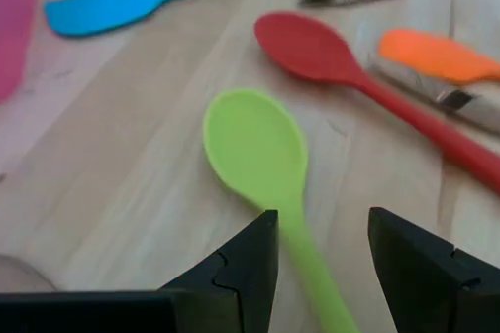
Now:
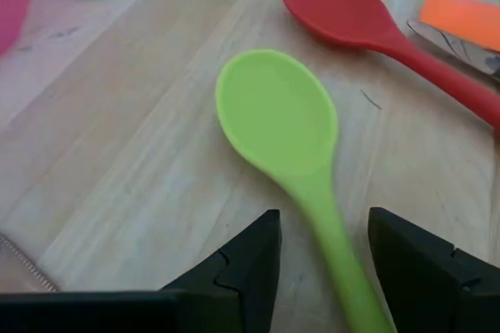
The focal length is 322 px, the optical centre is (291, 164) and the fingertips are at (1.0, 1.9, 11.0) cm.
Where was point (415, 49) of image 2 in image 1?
[375, 82]
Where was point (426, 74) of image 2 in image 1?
[385, 105]
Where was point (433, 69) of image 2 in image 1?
[391, 100]
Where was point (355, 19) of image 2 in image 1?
[321, 58]
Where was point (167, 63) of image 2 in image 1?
[158, 101]
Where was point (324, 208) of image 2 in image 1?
[297, 228]
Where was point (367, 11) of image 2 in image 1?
[332, 48]
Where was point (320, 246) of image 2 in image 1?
[295, 260]
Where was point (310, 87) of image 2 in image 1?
[283, 122]
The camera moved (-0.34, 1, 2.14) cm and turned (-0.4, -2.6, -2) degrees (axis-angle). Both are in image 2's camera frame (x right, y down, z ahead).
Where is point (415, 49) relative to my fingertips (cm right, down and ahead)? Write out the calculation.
Same point in image 1: (375, 82)
Lens distortion: small
With the camera's turn undone = (375, 82) rotated by (0.4, 2.6, 2) degrees = (394, 82)
Shift in y = 82 - 49 = 33 px
Pixels from centre = 82 - 164 = -82 px
Depth = (focal length × move down - pixels from centre × move ahead) / shift = (322 × 1 - (-82) × 2.14) / 33 = (322 - (-175.48)) / 33 = 497.48 / 33 = 15.1 cm
Right of the camera = (x - centre x) × depth / focal length = (415 - 291) × 15.1 / 322 = 5.8 cm
Down from the camera = (y - centre y) × depth / focal length = (49 - 164) × 15.1 / 322 = -5.4 cm
Offset = (right, down, depth) - fingertips = (5.8, -5.4, 15.1) - (1.0, 1.9, 11.0) = (4.8, -7.3, 4.1) cm
Would closing now pinch that exact spot? no
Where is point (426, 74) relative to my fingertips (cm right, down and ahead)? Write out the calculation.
Same point in image 1: (385, 105)
Lens distortion: small
With the camera's turn undone = (385, 105) rotated by (0.4, 2.6, 2) degrees = (403, 105)
Shift in y = 105 - 74 = 31 px
Pixels from centre = 105 - 164 = -59 px
Depth = (focal length × move down - pixels from centre × move ahead) / shift = (322 × 1 - (-59) × 2.14) / 31 = (322 - (-126.26)) / 31 = 448.26 / 31 = 14.5 cm
Right of the camera = (x - centre x) × depth / focal length = (426 - 291) × 14.5 / 322 = 6.1 cm
Down from the camera = (y - centre y) × depth / focal length = (74 - 164) × 14.5 / 322 = -4.1 cm
Offset = (right, down, depth) - fingertips = (6.1, -4.1, 14.5) - (1.0, 1.9, 11.0) = (5.1, -6.0, 3.5) cm
Would closing now pinch that exact spot? no
